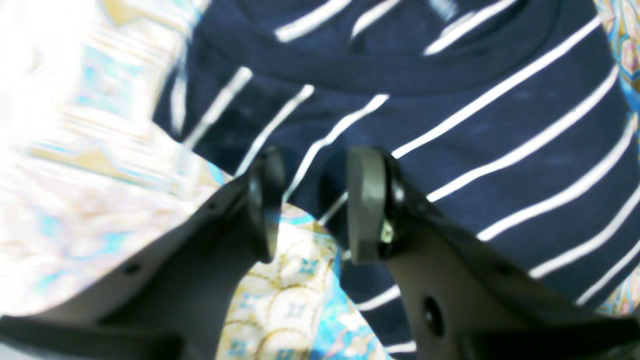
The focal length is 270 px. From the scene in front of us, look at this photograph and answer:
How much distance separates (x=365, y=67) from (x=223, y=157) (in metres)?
0.10

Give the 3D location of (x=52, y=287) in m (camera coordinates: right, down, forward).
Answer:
(-0.147, 0.056, 0.143)

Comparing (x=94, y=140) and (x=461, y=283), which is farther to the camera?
(x=94, y=140)

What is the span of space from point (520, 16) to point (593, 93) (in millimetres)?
78

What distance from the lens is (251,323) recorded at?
0.516 feet

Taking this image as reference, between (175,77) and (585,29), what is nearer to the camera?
(175,77)

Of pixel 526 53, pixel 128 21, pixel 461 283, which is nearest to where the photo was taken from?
pixel 461 283

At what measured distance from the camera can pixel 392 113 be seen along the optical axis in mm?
172

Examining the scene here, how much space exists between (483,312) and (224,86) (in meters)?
0.15

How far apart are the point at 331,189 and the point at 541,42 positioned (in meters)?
0.18

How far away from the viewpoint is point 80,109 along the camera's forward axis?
13.8 cm

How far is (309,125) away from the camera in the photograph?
0.16 metres

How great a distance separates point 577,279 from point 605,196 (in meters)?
0.07

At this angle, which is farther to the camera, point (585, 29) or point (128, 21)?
point (585, 29)

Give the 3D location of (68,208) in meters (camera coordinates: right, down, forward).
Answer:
(-0.135, 0.014, 0.141)

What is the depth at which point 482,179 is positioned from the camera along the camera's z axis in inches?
7.26

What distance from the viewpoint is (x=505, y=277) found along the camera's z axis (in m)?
0.06

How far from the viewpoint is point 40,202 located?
138 millimetres

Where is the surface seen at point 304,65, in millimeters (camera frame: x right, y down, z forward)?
(-12, -69, 160)

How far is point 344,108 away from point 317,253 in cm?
8.9

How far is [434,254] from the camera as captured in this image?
72 millimetres

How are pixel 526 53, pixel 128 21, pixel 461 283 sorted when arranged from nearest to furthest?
pixel 461 283, pixel 128 21, pixel 526 53

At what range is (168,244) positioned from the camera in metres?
0.07
